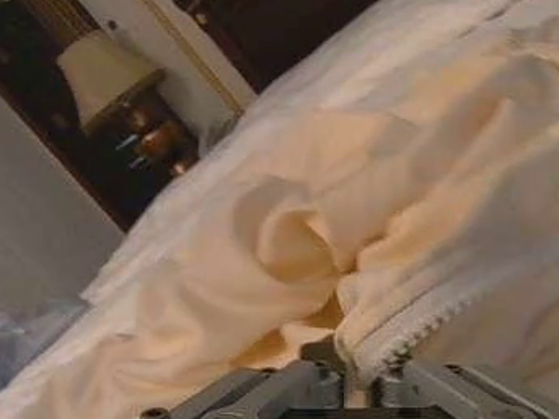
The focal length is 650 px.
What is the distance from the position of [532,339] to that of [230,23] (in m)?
2.412

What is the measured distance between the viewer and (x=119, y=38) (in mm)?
2998

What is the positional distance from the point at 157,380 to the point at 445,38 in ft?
2.044

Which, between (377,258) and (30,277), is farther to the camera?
(30,277)

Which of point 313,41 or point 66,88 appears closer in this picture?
point 313,41

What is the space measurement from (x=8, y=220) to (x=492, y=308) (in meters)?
3.864

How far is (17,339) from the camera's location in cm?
114.2

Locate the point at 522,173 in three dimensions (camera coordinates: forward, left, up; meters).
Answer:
(0.224, -0.087, 0.013)

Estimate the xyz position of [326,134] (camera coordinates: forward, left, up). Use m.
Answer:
(0.364, -0.027, 0.043)

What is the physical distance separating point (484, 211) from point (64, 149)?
3.964 metres

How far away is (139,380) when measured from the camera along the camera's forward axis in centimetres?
32.0

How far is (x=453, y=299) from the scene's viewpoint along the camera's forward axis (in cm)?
20.4

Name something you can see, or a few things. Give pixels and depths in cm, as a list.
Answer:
- crumpled cream-yellow shirt (444,212): 23.6 cm

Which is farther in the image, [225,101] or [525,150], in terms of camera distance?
[225,101]

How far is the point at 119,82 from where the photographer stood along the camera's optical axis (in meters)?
2.698

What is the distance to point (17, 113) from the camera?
12.860ft

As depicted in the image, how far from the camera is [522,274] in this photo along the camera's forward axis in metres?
0.208

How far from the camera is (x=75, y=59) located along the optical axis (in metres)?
2.737
